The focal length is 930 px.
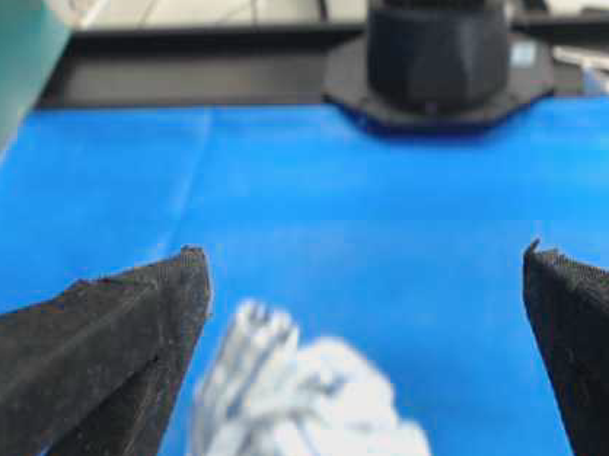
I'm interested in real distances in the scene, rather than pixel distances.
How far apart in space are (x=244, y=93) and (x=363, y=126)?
141mm

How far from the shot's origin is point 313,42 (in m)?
0.979

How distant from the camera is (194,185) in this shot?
74.8cm

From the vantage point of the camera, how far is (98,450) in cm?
13.6

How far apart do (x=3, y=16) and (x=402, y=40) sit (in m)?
0.365

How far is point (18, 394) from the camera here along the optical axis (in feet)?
0.327

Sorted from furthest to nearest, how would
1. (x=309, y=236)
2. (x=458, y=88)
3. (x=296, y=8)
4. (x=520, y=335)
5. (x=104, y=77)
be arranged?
1. (x=296, y=8)
2. (x=104, y=77)
3. (x=458, y=88)
4. (x=309, y=236)
5. (x=520, y=335)

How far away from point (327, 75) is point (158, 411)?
74.2 cm

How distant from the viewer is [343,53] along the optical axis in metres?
0.905

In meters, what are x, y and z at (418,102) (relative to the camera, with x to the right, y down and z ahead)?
(0.098, -0.108, 0.793)

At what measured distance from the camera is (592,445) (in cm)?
13.0

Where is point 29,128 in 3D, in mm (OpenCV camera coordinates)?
(-249, -90, 855)

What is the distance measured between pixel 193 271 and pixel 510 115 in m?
0.676

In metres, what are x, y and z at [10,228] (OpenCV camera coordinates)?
(-0.224, 0.000, 0.721)

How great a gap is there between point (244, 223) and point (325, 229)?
0.063m

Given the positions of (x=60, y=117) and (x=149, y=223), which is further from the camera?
(x=60, y=117)

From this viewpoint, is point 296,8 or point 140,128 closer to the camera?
point 140,128

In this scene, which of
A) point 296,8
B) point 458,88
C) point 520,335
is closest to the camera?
point 520,335

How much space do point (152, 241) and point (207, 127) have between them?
173 millimetres

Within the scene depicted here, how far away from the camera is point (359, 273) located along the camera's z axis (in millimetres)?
634

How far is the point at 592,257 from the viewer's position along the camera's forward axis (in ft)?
2.050

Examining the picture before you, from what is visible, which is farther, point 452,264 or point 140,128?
point 140,128

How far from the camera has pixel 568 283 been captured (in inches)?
5.31
